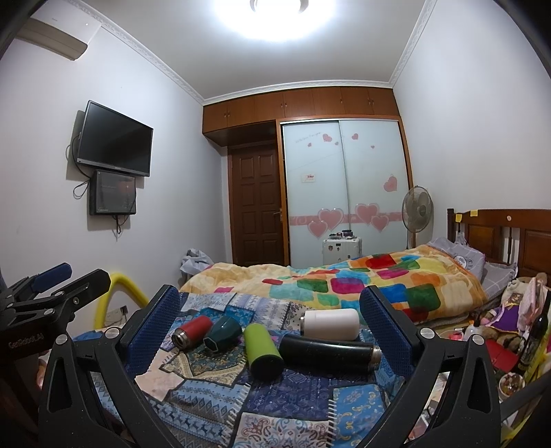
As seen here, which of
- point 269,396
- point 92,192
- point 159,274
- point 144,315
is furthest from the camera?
point 159,274

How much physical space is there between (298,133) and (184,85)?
1.509 metres

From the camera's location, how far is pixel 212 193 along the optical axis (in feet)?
9.381

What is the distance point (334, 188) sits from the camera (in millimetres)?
2272

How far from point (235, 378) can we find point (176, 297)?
344 mm

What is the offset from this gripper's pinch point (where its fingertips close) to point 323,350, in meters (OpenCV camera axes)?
(0.102, 0.195, 0.219)

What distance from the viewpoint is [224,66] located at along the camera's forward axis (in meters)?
1.771

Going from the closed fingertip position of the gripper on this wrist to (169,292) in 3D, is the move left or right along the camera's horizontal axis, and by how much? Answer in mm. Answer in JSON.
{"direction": "left", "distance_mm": 53}

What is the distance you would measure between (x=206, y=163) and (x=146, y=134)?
4.136 feet

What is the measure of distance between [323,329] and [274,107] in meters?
2.560

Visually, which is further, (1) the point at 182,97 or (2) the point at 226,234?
(2) the point at 226,234

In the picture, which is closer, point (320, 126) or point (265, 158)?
point (320, 126)

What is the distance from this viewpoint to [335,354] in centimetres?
33.4

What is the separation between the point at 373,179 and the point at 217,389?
240.5 centimetres

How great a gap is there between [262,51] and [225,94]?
0.972 meters

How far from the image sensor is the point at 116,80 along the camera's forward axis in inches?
40.38

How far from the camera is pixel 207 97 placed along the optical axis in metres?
2.395

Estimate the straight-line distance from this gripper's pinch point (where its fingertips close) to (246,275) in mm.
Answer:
1031

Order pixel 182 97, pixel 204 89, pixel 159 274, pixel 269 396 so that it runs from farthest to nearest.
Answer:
pixel 204 89
pixel 182 97
pixel 159 274
pixel 269 396

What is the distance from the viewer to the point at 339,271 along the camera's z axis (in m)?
1.083

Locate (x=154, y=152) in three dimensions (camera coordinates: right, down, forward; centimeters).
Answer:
(-105.3, -69.9, 165.5)

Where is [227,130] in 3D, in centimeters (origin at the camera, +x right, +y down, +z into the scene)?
(-54.4, -129.0, 254.8)

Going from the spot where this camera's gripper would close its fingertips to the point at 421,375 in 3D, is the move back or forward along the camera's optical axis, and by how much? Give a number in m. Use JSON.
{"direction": "back", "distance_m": 0.086}

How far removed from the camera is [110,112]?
1.006m

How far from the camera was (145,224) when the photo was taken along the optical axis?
5.157ft

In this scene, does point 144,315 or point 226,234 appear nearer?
point 144,315

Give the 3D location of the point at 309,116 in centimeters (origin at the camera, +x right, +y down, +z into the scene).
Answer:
(47.7, -132.1, 224.7)
